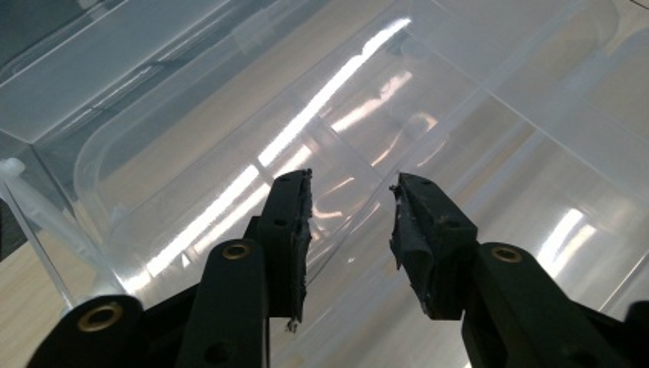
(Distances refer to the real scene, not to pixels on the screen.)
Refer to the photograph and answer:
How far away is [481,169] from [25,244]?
38.7cm

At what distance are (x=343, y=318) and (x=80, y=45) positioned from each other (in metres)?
0.313

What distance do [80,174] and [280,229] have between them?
0.298 m

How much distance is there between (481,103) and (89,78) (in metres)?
0.354

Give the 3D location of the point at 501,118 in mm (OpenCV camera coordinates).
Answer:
(152, -57, 286)

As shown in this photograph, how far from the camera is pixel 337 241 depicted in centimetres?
26.0

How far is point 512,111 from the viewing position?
0.943 ft

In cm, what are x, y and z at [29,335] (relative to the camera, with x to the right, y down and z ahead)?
(-22.7, 11.6, 25.4)

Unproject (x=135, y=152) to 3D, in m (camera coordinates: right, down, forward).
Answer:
(-0.170, -0.028, 0.297)

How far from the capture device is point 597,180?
26.1 centimetres

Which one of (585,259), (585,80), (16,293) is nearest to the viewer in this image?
(585,259)

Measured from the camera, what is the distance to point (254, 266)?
6.7 cm

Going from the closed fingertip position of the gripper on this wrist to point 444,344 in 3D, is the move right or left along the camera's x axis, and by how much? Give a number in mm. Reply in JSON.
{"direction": "right", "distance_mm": 74}

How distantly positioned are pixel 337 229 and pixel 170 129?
0.178 m

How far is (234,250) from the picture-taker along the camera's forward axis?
2.90 inches

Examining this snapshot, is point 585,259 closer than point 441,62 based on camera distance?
Yes

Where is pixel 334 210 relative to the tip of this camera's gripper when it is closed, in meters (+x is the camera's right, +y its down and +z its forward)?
(-0.002, 0.014, 0.155)

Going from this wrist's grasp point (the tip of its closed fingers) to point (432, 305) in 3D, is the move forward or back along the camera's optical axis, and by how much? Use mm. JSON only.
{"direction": "back", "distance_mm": 34}

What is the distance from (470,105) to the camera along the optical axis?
29.3 centimetres

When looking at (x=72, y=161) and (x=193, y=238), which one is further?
(x=72, y=161)

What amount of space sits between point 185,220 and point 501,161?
0.865 feet

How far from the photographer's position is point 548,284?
6.3 centimetres

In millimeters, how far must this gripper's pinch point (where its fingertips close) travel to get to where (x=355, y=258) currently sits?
150

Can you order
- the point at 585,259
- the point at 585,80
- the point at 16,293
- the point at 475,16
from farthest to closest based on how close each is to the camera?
1. the point at 475,16
2. the point at 585,80
3. the point at 16,293
4. the point at 585,259

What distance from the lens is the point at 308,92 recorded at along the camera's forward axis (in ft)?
1.008

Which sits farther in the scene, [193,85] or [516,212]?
[193,85]

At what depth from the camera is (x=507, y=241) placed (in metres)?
0.249
